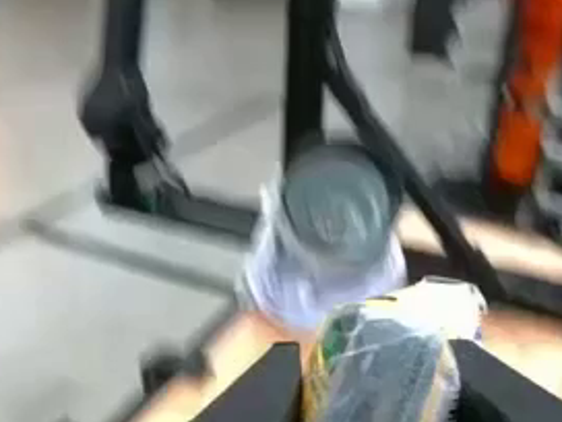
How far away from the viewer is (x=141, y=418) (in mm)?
532

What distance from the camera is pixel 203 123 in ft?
12.109

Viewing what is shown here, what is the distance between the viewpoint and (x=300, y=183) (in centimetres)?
62.6

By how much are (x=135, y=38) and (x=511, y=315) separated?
50.3 cm

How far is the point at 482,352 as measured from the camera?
98 millimetres

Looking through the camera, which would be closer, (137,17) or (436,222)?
(436,222)

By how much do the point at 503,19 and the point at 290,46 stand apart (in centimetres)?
219.6

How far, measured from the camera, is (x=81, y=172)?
3.139 metres

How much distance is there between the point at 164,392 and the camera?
56.0 cm

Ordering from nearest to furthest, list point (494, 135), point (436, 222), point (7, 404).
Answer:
1. point (436, 222)
2. point (7, 404)
3. point (494, 135)

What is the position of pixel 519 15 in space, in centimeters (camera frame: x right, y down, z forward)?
(90.4, -73.5, 253.8)

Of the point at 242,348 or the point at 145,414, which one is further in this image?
the point at 242,348

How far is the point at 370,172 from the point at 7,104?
379.1 cm

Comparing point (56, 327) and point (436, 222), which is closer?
point (436, 222)

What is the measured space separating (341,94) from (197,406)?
1.086ft

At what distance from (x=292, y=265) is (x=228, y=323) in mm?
88

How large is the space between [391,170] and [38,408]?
4.721 ft

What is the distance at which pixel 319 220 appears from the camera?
0.652 meters

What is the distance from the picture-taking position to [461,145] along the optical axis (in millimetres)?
2898

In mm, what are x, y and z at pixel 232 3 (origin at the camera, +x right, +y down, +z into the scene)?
(-413, -1777, 5883)

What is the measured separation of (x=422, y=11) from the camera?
4.364 meters

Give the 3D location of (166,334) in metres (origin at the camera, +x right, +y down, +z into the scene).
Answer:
(-0.349, 0.377, 2.029)

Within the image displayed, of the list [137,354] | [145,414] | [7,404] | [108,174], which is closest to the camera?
[145,414]
